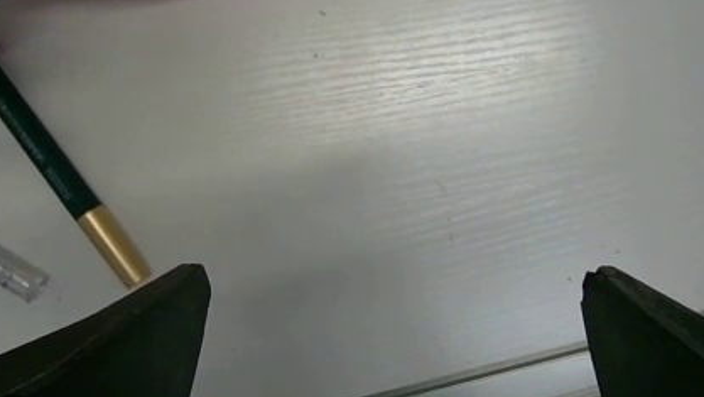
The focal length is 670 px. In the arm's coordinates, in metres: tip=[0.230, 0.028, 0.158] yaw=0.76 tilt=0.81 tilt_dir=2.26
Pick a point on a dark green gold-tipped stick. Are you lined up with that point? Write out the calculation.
Dark green gold-tipped stick: pixel (41, 156)
Spot straight below the gripper: (370, 208)
Error right in the image: about -0.149 m
Error up in the image: about 0.027 m
Image right, in the arm's axes = (cos(yaw), sin(yaw)) = (cos(0.76), sin(0.76)) = (0.725, 0.689)
Image up, in the arm's axes = (-sin(yaw), cos(yaw)) = (-0.689, 0.725)
Move = error right * image right + error up * image up = -0.149 * (0.725, 0.689) + 0.027 * (-0.689, 0.725) = (-0.127, -0.083) m
New position = tip + move = (0.230, 0.028) + (-0.127, -0.083) = (0.103, -0.055) m
Length of the move = sqrt((-0.127)^2 + (-0.083)^2) = 0.152 m
Lined up (within 0.02 m)? 0.152 >= 0.02, so no
